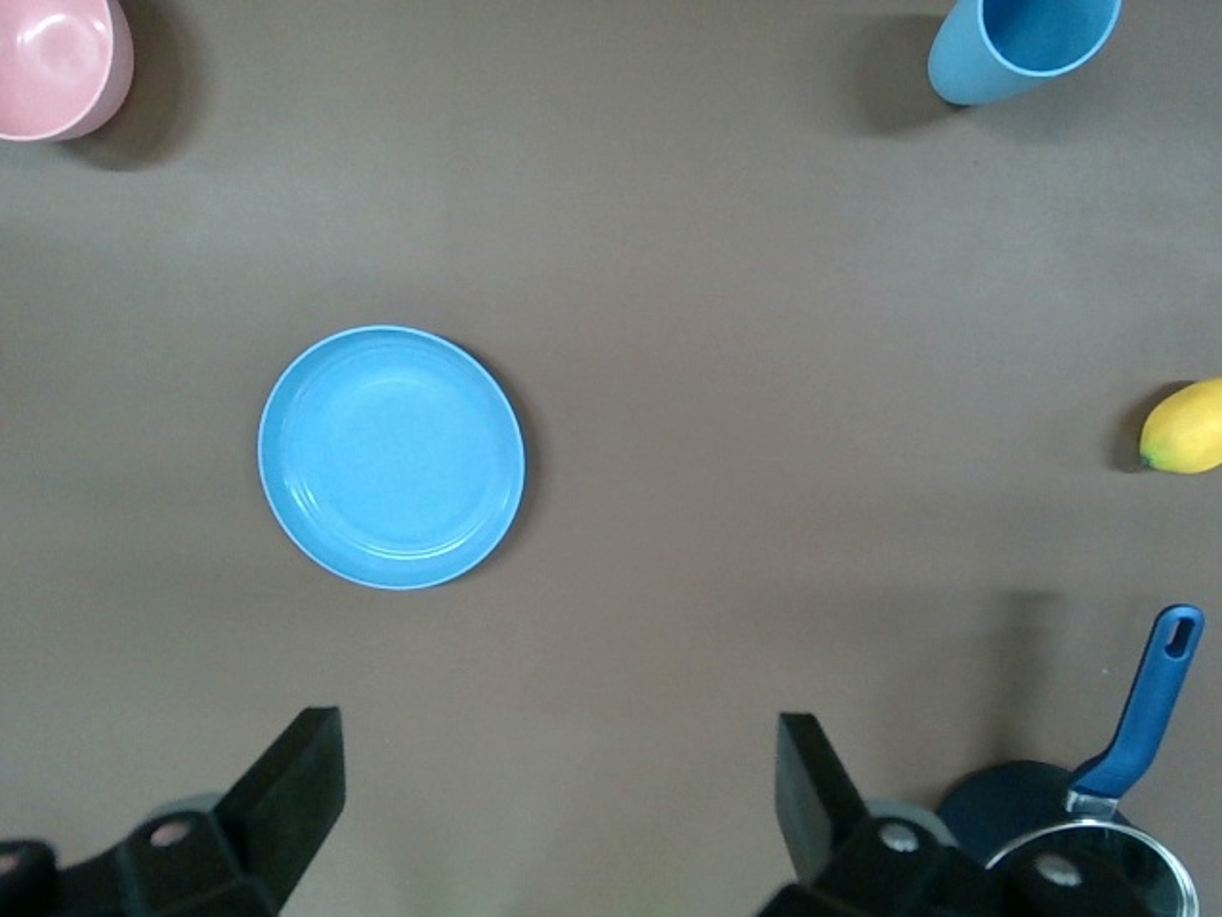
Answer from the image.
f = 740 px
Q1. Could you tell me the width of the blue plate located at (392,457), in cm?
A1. It's about 19.8cm across.

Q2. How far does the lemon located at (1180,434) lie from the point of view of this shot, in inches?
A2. 20.3in from the camera.

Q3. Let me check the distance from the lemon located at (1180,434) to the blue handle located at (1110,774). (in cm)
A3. It comes to 24.6cm.

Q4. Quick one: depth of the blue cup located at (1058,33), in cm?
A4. 45.6cm or so.

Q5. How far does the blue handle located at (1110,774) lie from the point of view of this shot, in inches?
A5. Its depth is about 20.5in.

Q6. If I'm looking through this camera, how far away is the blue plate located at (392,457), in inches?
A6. About 22.1in.

